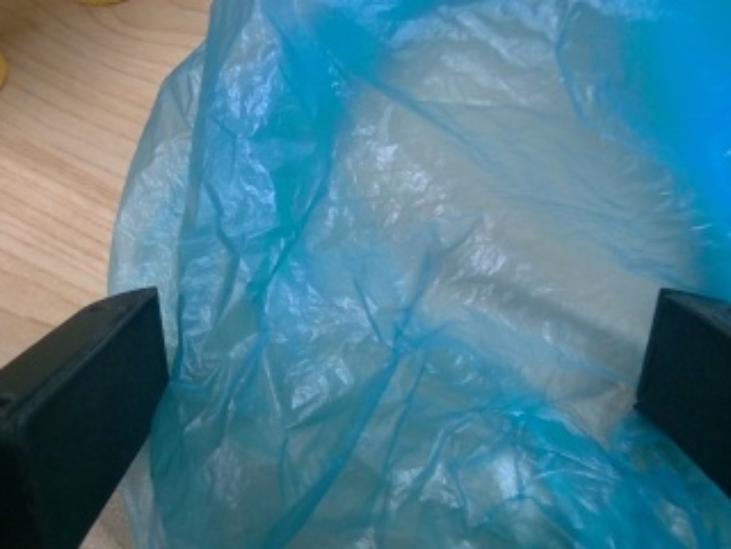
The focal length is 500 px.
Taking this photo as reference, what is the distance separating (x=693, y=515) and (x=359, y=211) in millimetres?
82

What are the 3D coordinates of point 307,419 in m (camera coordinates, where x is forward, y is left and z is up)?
(0.084, 0.010, -0.024)

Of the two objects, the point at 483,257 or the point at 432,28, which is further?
the point at 432,28

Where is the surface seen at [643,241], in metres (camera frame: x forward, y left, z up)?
(0.098, -0.055, 0.007)

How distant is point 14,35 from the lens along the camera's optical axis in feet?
0.47

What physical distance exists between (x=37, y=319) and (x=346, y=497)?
0.08 metres

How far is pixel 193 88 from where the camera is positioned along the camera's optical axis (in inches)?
5.03

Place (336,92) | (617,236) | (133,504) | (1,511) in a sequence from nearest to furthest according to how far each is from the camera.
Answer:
(1,511)
(133,504)
(617,236)
(336,92)

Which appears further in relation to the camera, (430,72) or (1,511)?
(430,72)

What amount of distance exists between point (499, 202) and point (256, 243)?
0.06 metres

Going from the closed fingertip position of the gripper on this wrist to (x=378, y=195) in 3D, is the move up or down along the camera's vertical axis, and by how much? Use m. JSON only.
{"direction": "up", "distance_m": 0.025}

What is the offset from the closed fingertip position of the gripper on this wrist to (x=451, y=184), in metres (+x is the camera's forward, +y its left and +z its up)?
(0.004, -0.013, 0.027)

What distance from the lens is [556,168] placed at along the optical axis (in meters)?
0.12

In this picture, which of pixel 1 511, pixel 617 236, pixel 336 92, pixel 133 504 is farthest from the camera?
pixel 336 92

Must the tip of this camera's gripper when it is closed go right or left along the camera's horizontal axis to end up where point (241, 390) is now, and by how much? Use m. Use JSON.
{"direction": "left", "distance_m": 0.029}

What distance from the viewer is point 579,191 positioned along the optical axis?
0.378 feet

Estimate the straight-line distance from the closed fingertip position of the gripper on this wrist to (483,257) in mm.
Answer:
21

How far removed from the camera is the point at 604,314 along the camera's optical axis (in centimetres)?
9.3

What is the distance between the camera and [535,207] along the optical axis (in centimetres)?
11.3

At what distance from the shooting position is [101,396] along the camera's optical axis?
6.6 centimetres

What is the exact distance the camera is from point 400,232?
11.3 cm

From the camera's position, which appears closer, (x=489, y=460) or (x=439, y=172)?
(x=489, y=460)

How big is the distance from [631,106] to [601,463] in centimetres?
8.9

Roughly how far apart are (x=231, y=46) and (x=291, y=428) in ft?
0.32

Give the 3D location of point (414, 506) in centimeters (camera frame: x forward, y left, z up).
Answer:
(8.9, -0.9, -4.2)

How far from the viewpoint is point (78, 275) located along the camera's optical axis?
10.9 cm

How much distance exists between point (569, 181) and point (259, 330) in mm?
79
